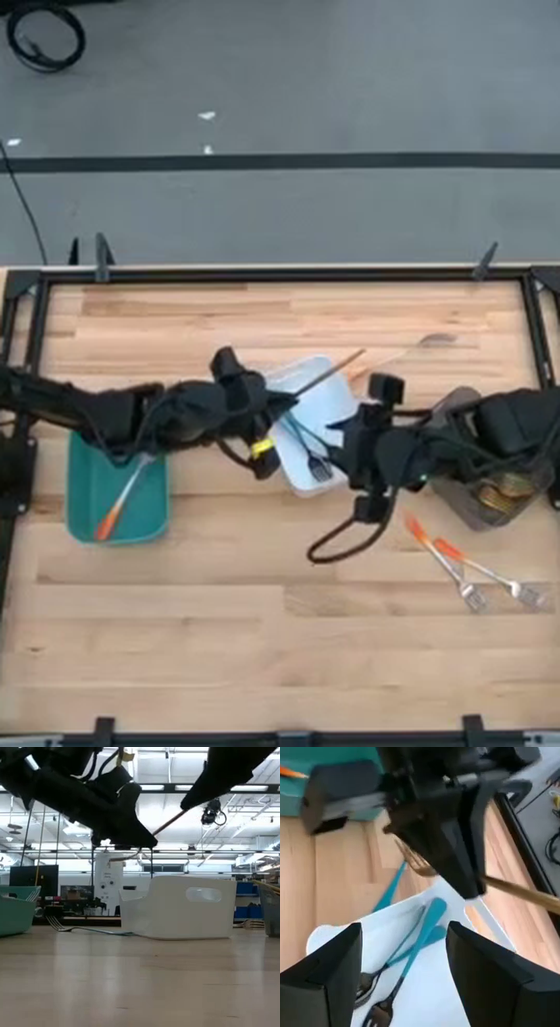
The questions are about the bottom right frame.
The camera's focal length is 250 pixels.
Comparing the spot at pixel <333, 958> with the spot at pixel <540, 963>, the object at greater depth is the spot at pixel <540, 963>.
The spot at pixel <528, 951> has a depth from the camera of 41 cm.
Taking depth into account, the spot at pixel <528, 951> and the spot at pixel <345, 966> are 39 cm apart.
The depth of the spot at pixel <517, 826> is 54 cm.
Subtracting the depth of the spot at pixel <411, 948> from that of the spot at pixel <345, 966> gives -24 cm.
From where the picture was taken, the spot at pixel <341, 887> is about 32 cm away.
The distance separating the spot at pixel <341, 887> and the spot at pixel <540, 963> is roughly 31 cm.
